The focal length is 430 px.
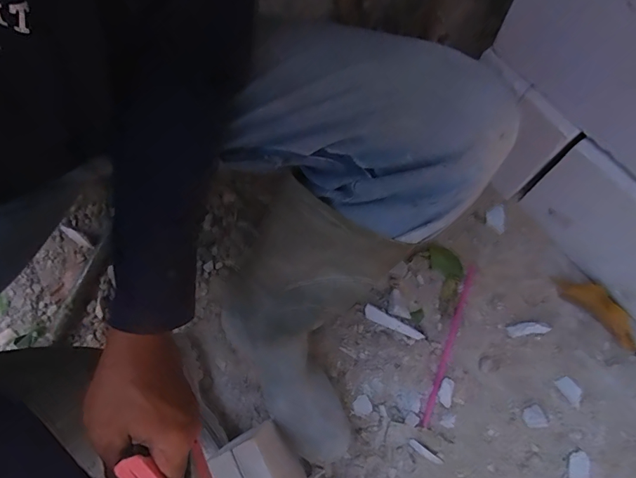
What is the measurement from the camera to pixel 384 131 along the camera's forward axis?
33.0cm

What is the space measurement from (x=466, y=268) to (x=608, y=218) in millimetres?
200

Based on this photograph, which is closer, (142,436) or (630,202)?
(142,436)

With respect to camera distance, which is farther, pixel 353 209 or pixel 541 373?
pixel 541 373

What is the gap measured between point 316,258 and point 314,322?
110 millimetres

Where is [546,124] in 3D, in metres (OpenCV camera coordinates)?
(0.261, -0.131, 0.515)

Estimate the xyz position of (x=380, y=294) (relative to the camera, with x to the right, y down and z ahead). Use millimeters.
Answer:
(96, 86, 667)

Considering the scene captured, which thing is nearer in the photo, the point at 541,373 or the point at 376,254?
the point at 376,254

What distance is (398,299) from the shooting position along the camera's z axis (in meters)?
0.655

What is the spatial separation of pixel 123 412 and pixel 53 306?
49.4 centimetres

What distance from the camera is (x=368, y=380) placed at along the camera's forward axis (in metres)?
0.635

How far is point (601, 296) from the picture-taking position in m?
0.639

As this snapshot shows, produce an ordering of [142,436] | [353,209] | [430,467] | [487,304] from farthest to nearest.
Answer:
[487,304] → [430,467] → [353,209] → [142,436]

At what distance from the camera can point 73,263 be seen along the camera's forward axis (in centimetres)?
69.1

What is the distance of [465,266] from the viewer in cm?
69.5

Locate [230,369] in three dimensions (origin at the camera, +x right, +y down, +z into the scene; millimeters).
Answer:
(-139, 206, 660)

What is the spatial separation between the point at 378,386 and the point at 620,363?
1.098 ft

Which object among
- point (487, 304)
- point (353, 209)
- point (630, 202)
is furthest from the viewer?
point (487, 304)

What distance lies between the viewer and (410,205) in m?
0.367

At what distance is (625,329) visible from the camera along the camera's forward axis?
633mm

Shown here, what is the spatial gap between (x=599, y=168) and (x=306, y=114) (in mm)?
366

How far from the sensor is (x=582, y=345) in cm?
63.4

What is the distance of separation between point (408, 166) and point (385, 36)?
0.359 feet
